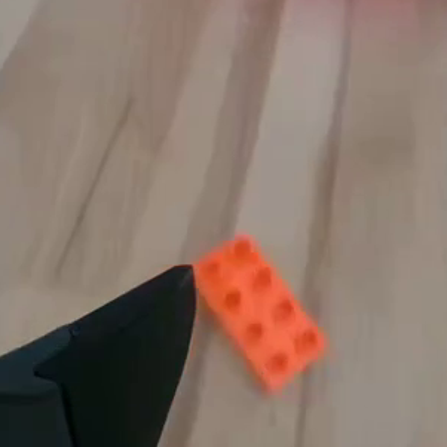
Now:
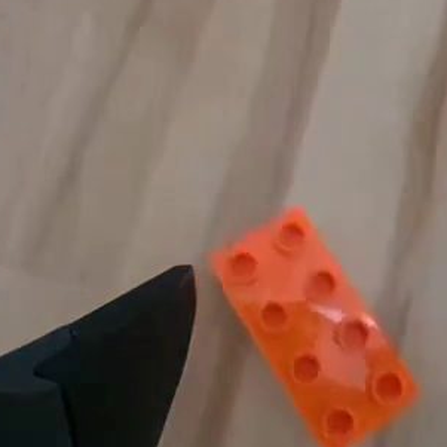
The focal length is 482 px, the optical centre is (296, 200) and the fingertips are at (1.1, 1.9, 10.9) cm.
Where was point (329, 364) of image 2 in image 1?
[269, 328]
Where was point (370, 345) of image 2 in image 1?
[294, 315]
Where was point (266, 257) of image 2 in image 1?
[226, 265]
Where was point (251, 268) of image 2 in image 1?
[217, 272]
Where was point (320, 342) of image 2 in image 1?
[262, 315]
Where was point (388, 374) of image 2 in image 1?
[307, 332]
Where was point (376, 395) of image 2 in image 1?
[301, 339]
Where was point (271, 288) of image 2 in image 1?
[229, 284]
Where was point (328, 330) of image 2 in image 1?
[268, 307]
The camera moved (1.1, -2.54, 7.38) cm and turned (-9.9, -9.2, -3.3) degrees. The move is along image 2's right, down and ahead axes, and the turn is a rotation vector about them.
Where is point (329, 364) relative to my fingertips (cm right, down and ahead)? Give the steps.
Same point in image 1: (269, 328)
Lens distortion: small
Without the rotation = (269, 328) rotated by (9.9, 9.2, 3.3) degrees = (342, 243)
Disparity in y = 243 - 364 = -121 px
Pixels from centre = 243 - 200 = 43 px
Depth = (focal length · move down - pixels from centre · move ahead) / disparity = (482 · (-2.54) - 43 · 7.38) / (-121) = (-1224.28 - 317.34) / (-121) = -1541.62 / (-121) = 12.7 cm
Right of the camera = (x - centre x) · depth / focal length = (329 - 296) · 12.7 / 482 = 0.9 cm
Down from the camera = (y - centre y) · depth / focal length = (364 - 200) · 12.7 / 482 = 4.3 cm
Offset = (right, down, depth) - fingertips = (0.9, 4.3, 12.7) - (1.1, 1.9, 10.9) = (-0.2, 2.4, 1.8) cm
Between the fingers? no
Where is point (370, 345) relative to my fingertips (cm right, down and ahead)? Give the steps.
Same point in image 1: (294, 315)
Lens distortion: small
Without the rotation = (294, 315) rotated by (9.9, 9.2, 3.3) degrees = (367, 232)
Disparity in y = 232 - 345 = -113 px
Pixels from centre = 232 - 200 = 32 px
Depth = (focal length · move down - pixels from centre · move ahead) / disparity = (482 · (-2.54) - 32 · 7.38) / (-113) = (-1224.28 - 236.16) / (-113) = -1460.44 / (-113) = 12.9 cm
Right of the camera = (x - centre x) · depth / focal length = (370 - 296) · 12.9 / 482 = 2.0 cm
Down from the camera = (y - centre y) · depth / focal length = (345 - 200) · 12.9 / 482 = 3.9 cm
Offset = (right, down, depth) - fingertips = (2.0, 3.9, 12.9) - (1.1, 1.9, 10.9) = (0.9, 2.0, 2.0) cm
Between the fingers? no
